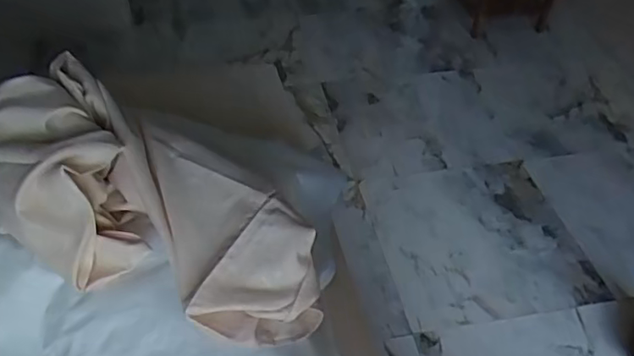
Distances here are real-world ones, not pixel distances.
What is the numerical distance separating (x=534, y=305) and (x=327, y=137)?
83.5 cm

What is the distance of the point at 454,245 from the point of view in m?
1.460

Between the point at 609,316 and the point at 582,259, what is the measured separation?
0.175m

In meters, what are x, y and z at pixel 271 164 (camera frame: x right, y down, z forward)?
(-0.061, -0.018, 0.758)

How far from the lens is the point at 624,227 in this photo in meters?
1.528

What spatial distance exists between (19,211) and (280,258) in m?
0.247

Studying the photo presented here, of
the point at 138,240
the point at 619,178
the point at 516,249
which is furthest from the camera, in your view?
the point at 619,178

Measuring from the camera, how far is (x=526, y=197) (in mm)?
1607

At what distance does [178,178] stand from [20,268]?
0.176 meters

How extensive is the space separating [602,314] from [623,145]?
0.688 m

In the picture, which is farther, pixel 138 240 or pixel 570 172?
pixel 570 172

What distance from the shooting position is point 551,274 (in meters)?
1.402

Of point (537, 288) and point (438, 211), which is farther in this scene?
point (438, 211)

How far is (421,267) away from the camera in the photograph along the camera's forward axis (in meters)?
1.402

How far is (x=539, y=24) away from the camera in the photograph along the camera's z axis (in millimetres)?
2347

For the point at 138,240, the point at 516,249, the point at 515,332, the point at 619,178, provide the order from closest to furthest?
the point at 138,240, the point at 515,332, the point at 516,249, the point at 619,178

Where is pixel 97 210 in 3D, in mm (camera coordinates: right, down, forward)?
(-225, 33, 576)

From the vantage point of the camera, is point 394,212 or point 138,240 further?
point 394,212

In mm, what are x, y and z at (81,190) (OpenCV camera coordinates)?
(-227, 12, 541)

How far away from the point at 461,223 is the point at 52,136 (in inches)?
45.65

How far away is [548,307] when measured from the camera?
1.326m

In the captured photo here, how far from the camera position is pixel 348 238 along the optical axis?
142.7 centimetres

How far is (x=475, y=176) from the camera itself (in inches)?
66.14
